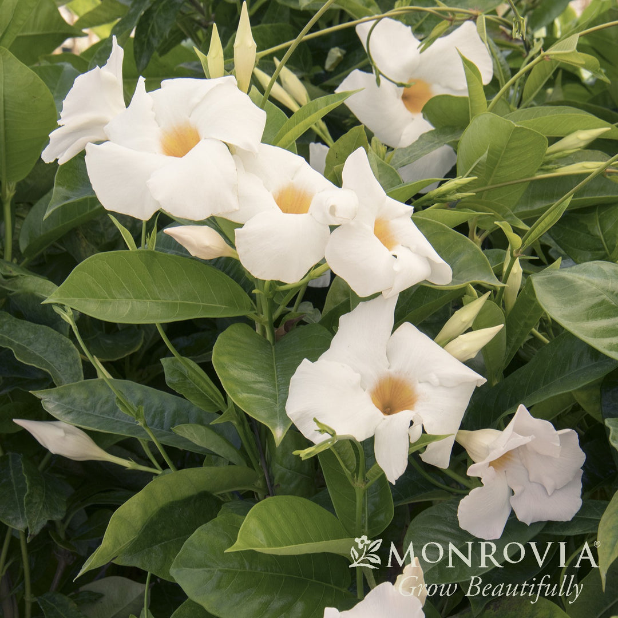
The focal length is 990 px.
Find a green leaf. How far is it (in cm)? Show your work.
Pixel: (149, 288)
Opposite edges: (62, 285), (247, 296)
Span in the image = sqrt((247 - 62)^2 + (296 - 285)^2) = 185 px
Real span: about 8.1 cm
Depth = focal length * real span / span in the image = 990 * 8.1 / 185 = 43.3 cm
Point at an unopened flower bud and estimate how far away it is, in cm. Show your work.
Pixel: (66, 440)
Opposite edges: (13, 419), (123, 462)
Span in the image = sqrt((123 - 13)^2 + (462 - 419)^2) = 118 px
Real span: about 5.9 cm
Depth = focal length * real span / span in the image = 990 * 5.9 / 118 = 49.5 cm
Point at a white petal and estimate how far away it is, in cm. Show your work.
Pixel: (330, 400)
Opposite edges: (290, 380), (377, 424)
Span in the image = sqrt((377 - 290)^2 + (424 - 380)^2) = 97 px
Real span: about 3.8 cm
Depth = focal length * real span / span in the image = 990 * 3.8 / 97 = 38.8 cm
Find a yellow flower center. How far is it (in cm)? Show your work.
Pixel: (393, 395)
Opposite edges: (369, 393), (418, 397)
Span in the image = sqrt((418 - 369)^2 + (397 - 393)^2) = 49 px
Real span: about 2.1 cm
Depth = focal length * real span / span in the image = 990 * 2.1 / 49 = 42.4 cm
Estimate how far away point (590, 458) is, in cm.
48.9
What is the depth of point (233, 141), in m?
0.400
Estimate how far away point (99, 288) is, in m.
0.420
